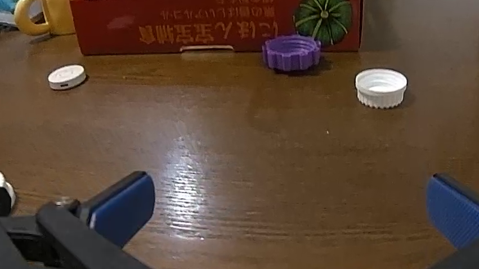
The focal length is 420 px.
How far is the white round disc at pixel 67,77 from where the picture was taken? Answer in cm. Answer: Around 37.9 cm.
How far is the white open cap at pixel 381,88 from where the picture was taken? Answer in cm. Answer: Around 31.9 cm.
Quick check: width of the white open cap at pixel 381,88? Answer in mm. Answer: I'd put it at 40 mm.
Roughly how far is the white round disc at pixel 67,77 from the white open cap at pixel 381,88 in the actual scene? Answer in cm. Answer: I'd say 30.1 cm.
